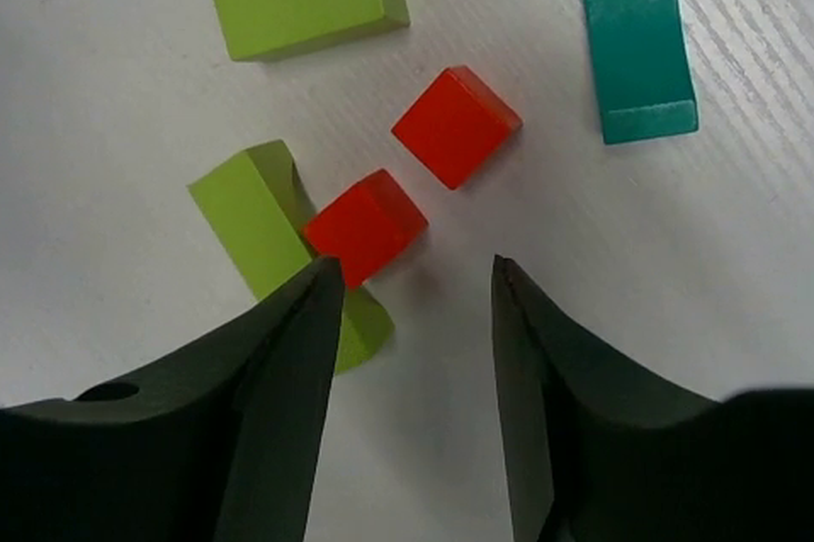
Prompt: From this camera angle, which side of the red cube at (456, 123) should you search to find the long lime green block at (252, 203): left or right?
Response: Left

Prompt: Sorting the image centre and the long lime green block at (252, 203) by x ascending, which comes first, the object or the centre?
Response: The object

